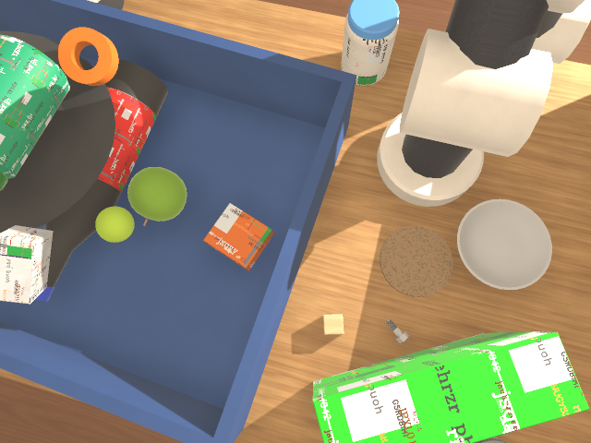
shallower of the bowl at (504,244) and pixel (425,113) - Pixel (425,113)
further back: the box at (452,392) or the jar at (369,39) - The jar
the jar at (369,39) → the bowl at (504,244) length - 296 mm
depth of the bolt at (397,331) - 506 mm
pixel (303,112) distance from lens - 563 mm
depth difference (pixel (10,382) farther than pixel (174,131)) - 770 mm
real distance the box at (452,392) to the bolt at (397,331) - 157 mm
